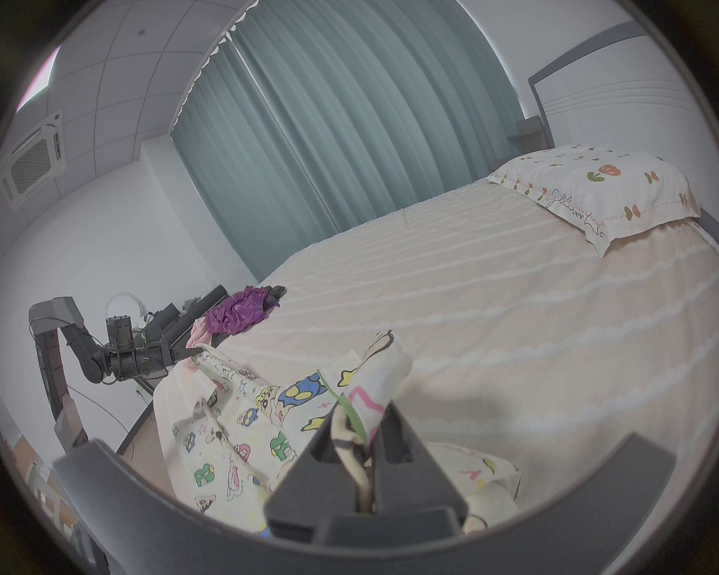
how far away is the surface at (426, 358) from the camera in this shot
Roughly 22.0 cm.

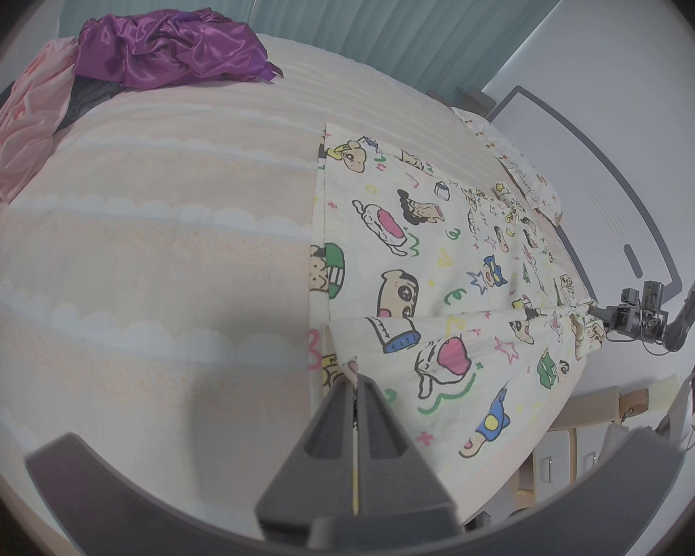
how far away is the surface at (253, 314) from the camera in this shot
Roughly 9.8 cm.

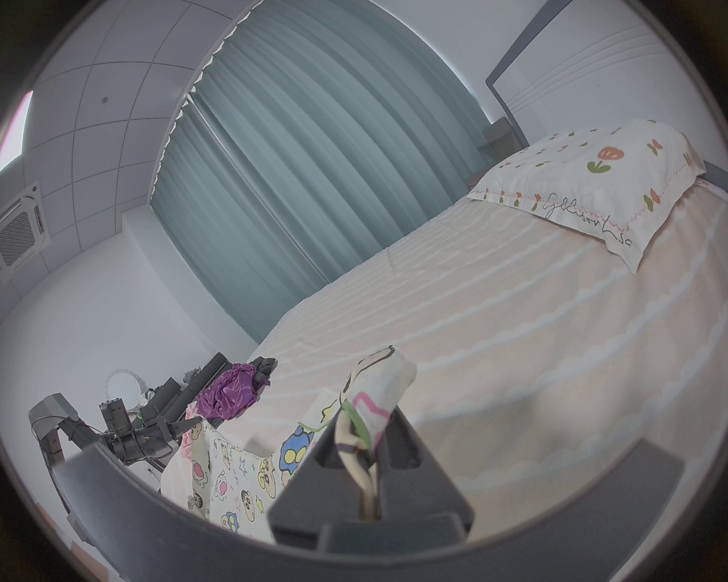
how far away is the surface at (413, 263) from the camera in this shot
Roughly 61.5 cm.

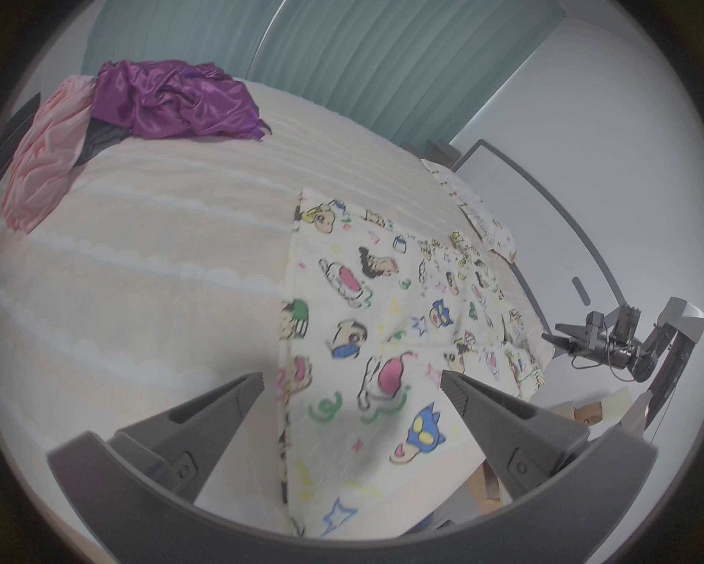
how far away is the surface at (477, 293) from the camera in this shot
Roughly 37.5 cm.

